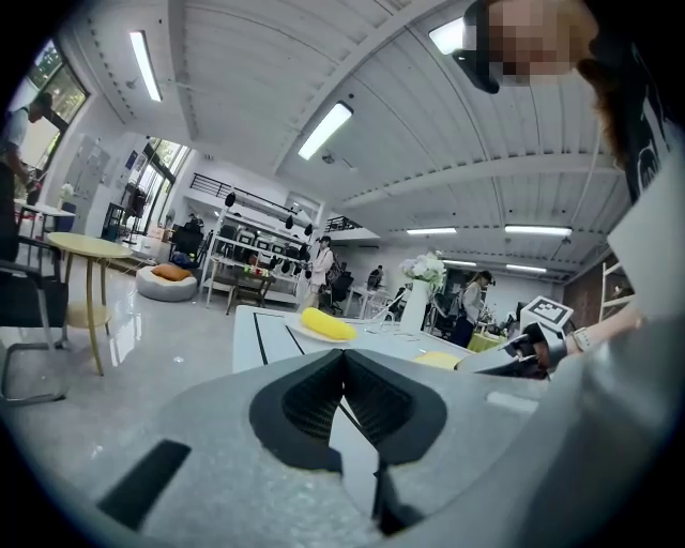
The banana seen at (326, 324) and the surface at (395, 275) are 15.1 ft apart.
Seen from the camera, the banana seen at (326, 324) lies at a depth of 1.3 ft.
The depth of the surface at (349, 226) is 17.1 ft.
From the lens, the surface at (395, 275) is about 15.4 ft away.
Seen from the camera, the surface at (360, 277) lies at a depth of 16.7 ft.
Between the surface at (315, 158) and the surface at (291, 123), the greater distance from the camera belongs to the surface at (315, 158).
